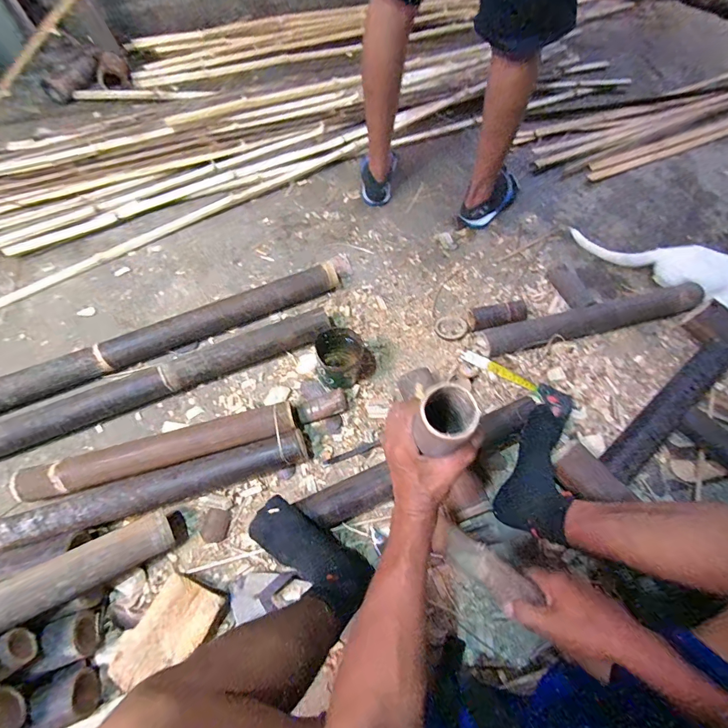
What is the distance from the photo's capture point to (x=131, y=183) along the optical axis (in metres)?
1.075

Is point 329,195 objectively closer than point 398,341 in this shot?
No

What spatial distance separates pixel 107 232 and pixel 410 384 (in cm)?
93.7

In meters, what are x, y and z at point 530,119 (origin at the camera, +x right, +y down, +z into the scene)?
(0.524, -0.770, 1.152)

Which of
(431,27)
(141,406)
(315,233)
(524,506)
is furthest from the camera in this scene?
(431,27)

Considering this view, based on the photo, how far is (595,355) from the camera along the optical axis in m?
0.849

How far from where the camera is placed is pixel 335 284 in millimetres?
907

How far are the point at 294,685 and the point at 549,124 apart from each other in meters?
1.547

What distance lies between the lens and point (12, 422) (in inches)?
27.78

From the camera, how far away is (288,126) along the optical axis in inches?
46.38

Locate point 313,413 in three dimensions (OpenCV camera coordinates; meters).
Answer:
(-0.108, 0.105, 0.777)

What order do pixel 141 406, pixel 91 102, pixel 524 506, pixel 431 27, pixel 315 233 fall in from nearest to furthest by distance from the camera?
pixel 524 506 → pixel 141 406 → pixel 315 233 → pixel 431 27 → pixel 91 102

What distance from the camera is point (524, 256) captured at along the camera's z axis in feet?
3.237

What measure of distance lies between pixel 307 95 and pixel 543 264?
0.957 m

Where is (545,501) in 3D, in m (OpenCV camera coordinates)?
(0.316, 0.238, 0.637)

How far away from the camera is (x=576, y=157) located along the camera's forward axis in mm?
1129

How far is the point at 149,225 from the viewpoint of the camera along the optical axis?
1.032 metres

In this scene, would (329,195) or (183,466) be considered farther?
(329,195)

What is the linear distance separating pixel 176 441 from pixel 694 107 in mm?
1720

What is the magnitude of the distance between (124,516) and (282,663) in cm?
43.9

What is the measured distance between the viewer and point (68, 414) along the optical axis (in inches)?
30.21

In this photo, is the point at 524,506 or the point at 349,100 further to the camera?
the point at 349,100

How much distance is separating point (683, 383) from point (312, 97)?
1.335 metres
